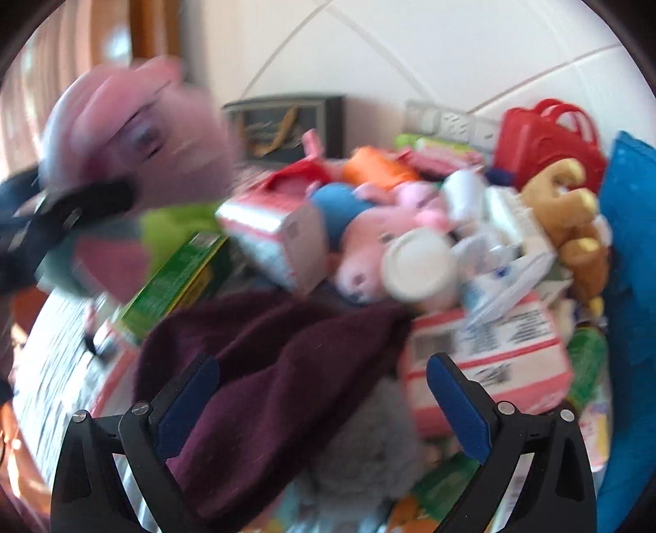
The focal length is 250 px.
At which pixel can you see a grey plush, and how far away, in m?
[369, 451], 0.103 m

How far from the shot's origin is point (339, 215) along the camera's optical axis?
255mm

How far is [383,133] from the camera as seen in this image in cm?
52.1

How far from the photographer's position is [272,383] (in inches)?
4.89

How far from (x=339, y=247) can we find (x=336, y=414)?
0.555 ft

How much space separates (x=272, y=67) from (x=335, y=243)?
569mm

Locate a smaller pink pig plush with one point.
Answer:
(369,246)

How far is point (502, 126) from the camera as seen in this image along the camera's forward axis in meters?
0.344

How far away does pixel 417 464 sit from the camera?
0.111 m

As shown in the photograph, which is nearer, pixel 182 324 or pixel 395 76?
pixel 182 324

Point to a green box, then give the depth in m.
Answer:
(176, 287), 0.219 m

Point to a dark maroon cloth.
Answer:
(263, 369)

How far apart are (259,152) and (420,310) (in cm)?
53.4

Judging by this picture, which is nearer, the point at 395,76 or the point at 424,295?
the point at 424,295

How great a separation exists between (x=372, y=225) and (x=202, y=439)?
210mm

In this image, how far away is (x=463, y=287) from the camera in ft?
0.503

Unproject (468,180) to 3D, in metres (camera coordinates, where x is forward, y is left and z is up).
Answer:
(0.232, -0.162, 0.111)

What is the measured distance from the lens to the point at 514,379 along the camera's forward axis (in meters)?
0.106

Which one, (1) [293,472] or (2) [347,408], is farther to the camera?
(2) [347,408]

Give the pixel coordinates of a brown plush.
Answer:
(570, 217)

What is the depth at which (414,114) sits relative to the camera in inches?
18.13

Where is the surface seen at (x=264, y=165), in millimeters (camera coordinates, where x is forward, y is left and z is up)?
(555, 140, 276)
